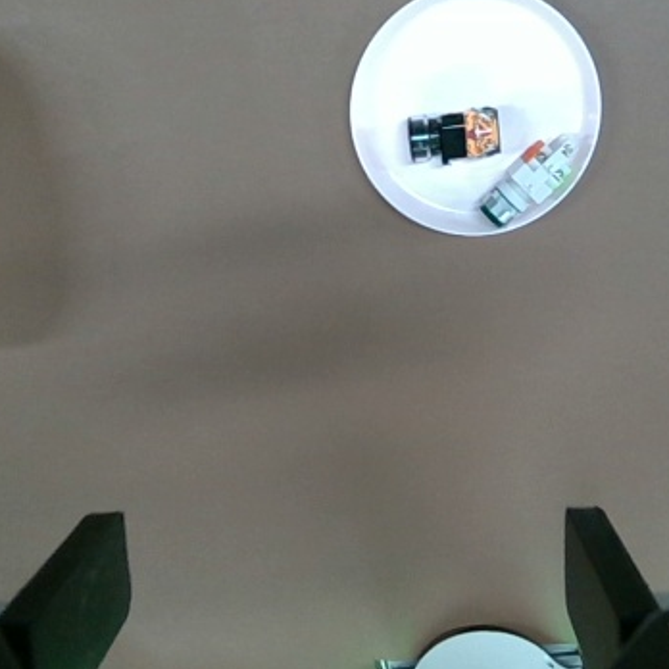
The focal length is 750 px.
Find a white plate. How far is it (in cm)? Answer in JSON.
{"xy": [464, 47], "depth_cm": 55.2}
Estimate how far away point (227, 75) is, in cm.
57.1
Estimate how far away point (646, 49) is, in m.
0.54
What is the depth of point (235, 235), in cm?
60.1
